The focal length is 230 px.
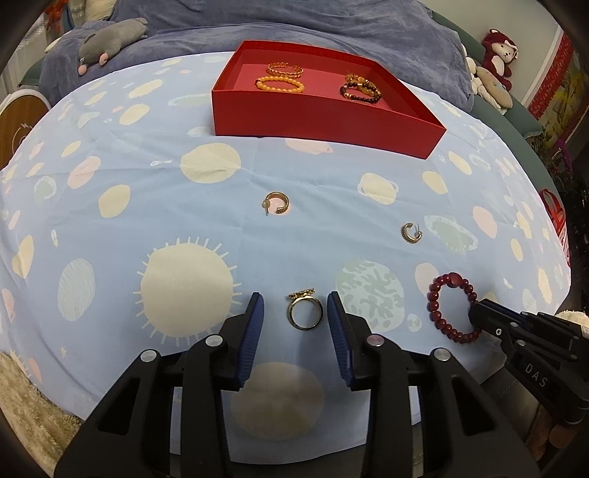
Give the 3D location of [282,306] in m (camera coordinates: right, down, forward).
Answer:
(-0.007, 0.039, 0.127)

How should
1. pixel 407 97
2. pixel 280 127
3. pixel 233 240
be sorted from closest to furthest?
pixel 233 240
pixel 280 127
pixel 407 97

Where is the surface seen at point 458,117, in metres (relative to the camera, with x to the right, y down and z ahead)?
(0.388, -0.287, 0.374)

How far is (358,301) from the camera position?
13.5 centimetres

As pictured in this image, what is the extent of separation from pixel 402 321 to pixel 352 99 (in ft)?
0.958

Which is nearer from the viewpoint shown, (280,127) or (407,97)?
(280,127)

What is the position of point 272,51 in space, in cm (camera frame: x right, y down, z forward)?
(-3.8, -31.7, 28.5)

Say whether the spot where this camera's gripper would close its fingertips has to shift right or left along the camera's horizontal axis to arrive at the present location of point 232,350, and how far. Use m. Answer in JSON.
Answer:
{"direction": "left", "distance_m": 0.023}

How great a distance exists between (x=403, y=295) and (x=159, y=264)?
6.44 inches

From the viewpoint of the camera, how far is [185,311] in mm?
115

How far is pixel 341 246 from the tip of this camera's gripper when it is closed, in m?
0.049

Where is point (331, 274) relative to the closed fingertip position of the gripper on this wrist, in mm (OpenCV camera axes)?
(23, -12, 11)

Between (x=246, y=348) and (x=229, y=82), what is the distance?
267 mm

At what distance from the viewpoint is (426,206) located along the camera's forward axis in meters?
0.188

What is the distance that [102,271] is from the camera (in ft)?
0.374

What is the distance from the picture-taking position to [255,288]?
12.9 cm

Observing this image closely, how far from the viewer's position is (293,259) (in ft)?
0.467

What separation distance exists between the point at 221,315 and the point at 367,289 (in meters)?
0.092

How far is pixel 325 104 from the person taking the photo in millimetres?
169

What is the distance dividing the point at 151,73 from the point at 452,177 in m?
0.528

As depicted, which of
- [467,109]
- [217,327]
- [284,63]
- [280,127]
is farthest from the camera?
[467,109]

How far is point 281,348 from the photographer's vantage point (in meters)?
0.114

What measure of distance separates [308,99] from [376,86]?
251 millimetres

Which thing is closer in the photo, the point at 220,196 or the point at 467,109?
the point at 220,196

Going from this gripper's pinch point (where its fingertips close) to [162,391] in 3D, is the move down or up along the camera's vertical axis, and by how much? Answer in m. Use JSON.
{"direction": "down", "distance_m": 0.017}

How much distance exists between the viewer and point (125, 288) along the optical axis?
0.371 feet

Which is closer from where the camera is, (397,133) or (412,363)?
(412,363)
